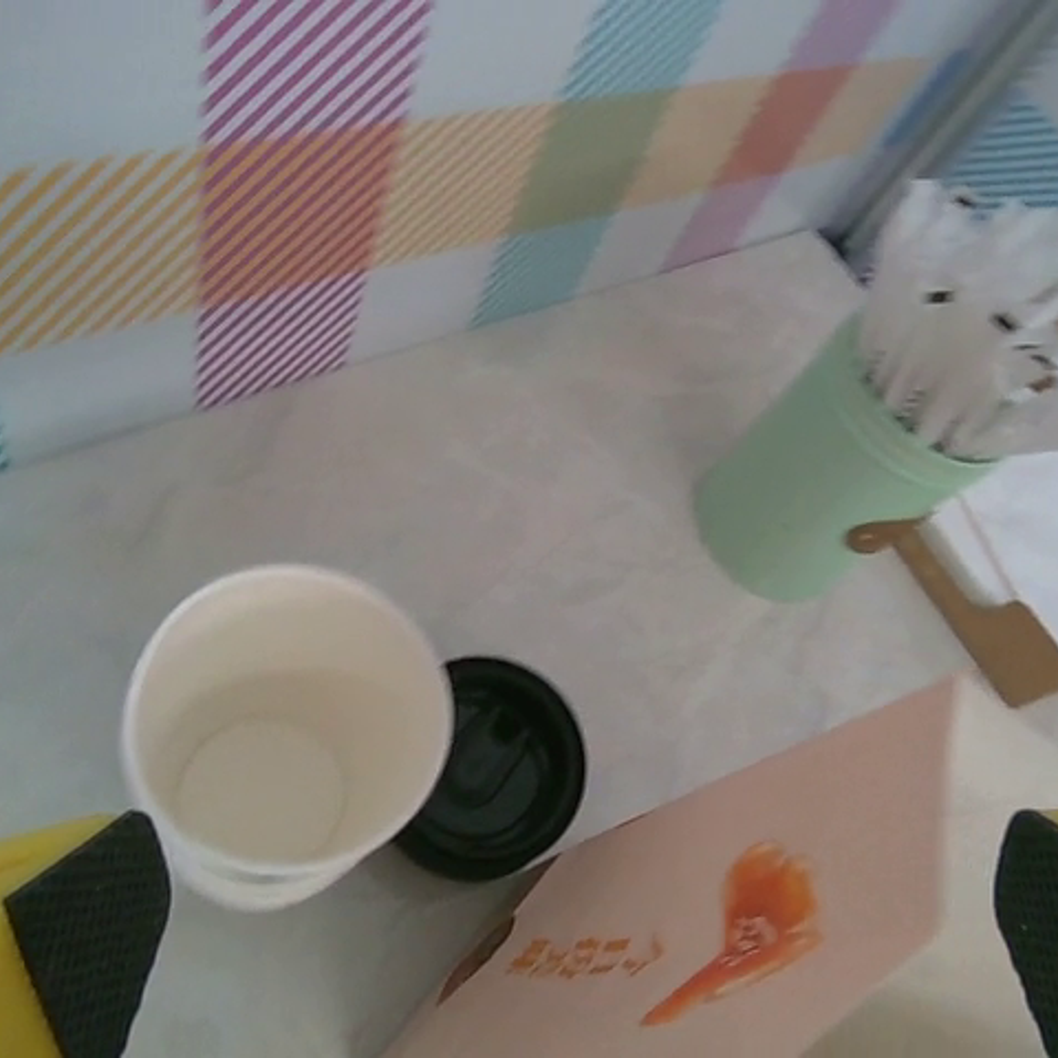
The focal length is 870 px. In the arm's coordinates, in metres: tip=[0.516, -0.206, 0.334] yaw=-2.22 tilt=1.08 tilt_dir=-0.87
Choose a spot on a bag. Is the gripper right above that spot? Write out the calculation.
Bag: pixel (739, 904)
Going straight down, the gripper lands at: (283, 1034)
Error right in the picture ≈ 0.082 m
Error up in the picture ≈ 0.017 m
Picture right, in the arm's axes = (cos(yaw), sin(yaw)) = (cos(-2.22), sin(-2.22)) = (-0.605, -0.797)
Picture up, in the arm's axes = (-sin(yaw), cos(yaw)) = (0.797, -0.605)
Move = error right × picture right + error up × picture up = 0.082 × (-0.605, -0.797) + 0.017 × (0.797, -0.605) = (-0.036, -0.076) m
Target = tip + move = (0.516, -0.206) + (-0.036, -0.076) = (0.480, -0.282) m
Length of the move = √((-0.036)² + (-0.076)²) = 0.084 m
Lined up (within 0.02 m)? 0.084 ≥ 0.02, so no
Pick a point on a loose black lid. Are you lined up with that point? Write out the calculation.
Loose black lid: pixel (499, 768)
Going straight down, the gripper lands at: (283, 1034)
Error right in the picture ≈ 0.071 m
Error up in the picture ≈ 0.102 m
Picture right, in the arm's axes = (cos(yaw), sin(yaw)) = (cos(-2.22), sin(-2.22)) = (-0.605, -0.797)
Picture up, in the arm's axes = (-sin(yaw), cos(yaw)) = (0.797, -0.605)
Move = error right × picture right + error up × picture up = 0.071 × (-0.605, -0.797) + 0.102 × (0.797, -0.605) = (0.038, -0.118) m
Target = tip + move = (0.516, -0.206) + (0.038, -0.118) = (0.554, -0.324) m
Length of the move = √(0.038² + (-0.118)²) = 0.124 m
Lined up (within 0.02 m)? 0.124 ≥ 0.02, so no
